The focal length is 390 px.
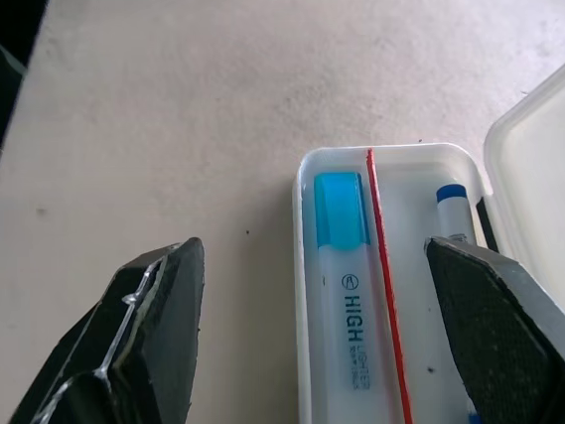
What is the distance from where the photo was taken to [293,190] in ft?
0.625

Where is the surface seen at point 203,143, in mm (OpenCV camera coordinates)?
(-44, -38, 212)

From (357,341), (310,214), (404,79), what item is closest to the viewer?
(357,341)

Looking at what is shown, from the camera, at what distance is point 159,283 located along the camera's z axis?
0.237ft

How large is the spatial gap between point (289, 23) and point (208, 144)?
10.1 cm

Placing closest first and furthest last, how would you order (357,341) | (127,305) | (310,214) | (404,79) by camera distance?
(127,305) → (357,341) → (310,214) → (404,79)

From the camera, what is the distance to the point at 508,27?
0.224 meters

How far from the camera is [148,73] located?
9.32 inches

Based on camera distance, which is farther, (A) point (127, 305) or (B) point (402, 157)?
(B) point (402, 157)

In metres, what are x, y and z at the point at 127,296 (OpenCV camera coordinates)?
(-0.027, 0.015, 0.068)

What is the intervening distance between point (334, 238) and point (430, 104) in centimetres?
9.9

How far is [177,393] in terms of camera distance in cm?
7.3

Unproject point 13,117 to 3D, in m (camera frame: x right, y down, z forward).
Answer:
(-0.164, -0.058, 0.230)

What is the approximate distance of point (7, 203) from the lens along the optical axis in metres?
0.203

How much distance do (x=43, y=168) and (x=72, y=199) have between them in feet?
0.099

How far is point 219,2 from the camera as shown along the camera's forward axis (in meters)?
0.261

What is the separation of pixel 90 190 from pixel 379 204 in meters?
0.148

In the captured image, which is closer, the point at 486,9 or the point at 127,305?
the point at 127,305

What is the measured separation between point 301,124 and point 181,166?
0.228 feet

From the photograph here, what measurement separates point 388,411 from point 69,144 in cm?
21.0

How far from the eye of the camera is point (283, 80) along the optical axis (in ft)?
0.754

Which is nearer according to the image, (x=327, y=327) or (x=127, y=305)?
(x=127, y=305)

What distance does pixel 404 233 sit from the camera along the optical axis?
18.2cm
